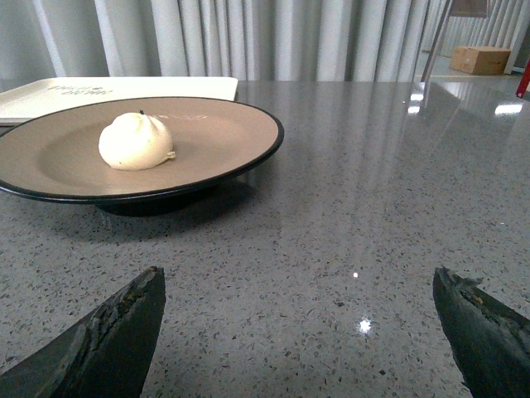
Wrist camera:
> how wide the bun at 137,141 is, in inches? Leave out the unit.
2.2
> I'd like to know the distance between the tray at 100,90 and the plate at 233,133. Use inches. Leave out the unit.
16.0
